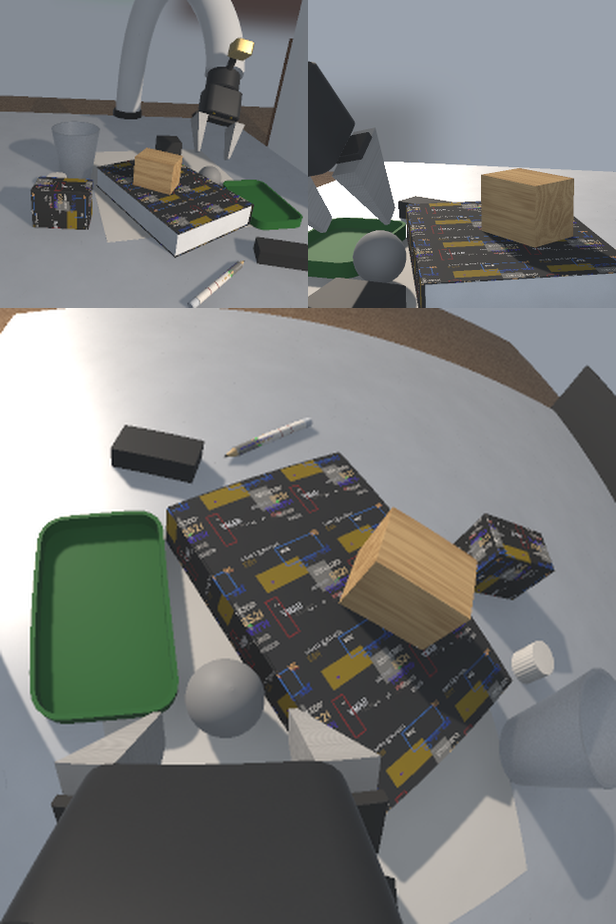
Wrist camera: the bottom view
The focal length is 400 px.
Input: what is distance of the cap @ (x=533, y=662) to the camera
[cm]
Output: Roughly 30.0 cm.
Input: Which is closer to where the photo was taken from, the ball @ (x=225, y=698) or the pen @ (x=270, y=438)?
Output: The ball is nearer the lens.
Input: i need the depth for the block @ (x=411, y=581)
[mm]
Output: 202 mm.
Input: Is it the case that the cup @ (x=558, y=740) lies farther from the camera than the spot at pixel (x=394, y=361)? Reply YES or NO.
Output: NO
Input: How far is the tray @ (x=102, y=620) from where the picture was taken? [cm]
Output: 21.8 cm.
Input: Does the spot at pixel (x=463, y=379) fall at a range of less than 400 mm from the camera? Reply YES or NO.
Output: NO
